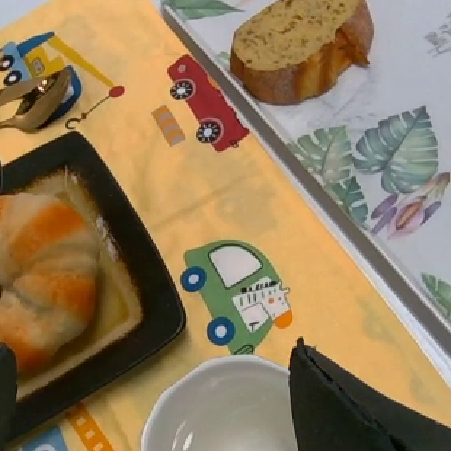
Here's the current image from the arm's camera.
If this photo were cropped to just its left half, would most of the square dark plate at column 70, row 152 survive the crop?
yes

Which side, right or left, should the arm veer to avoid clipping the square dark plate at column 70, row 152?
right

